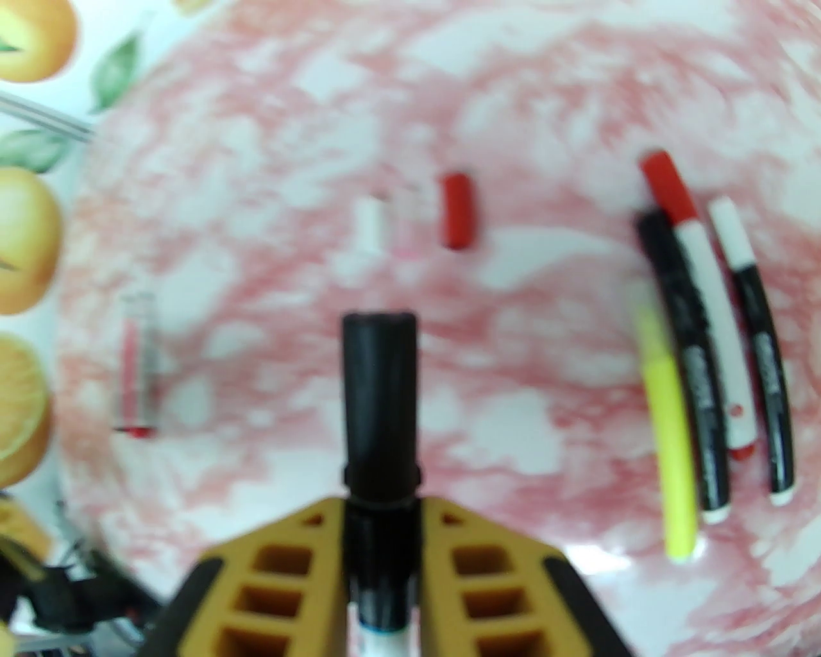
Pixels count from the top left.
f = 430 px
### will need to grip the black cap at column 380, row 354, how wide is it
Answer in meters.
0.013 metres

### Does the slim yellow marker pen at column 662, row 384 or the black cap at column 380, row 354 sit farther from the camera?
the slim yellow marker pen

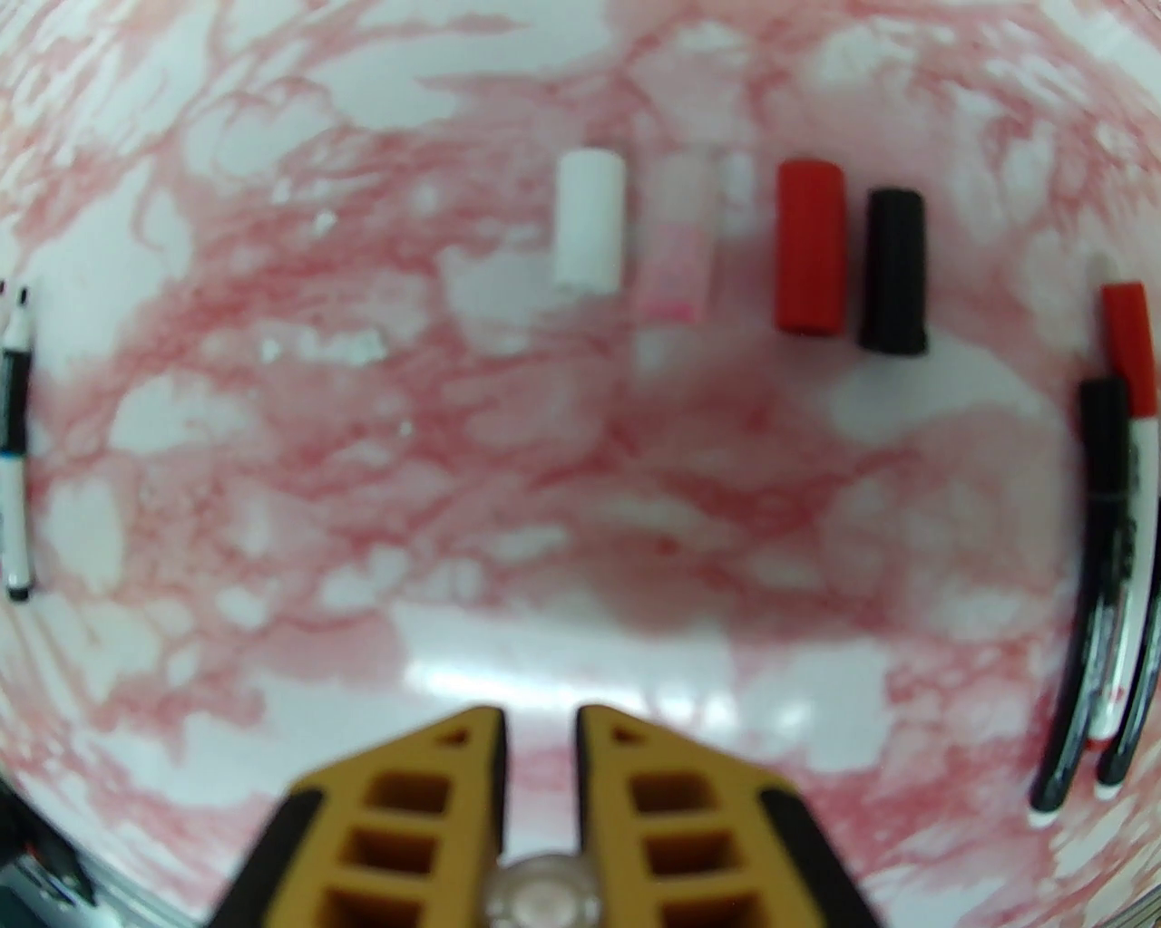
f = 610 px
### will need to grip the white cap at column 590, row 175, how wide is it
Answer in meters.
0.015 metres

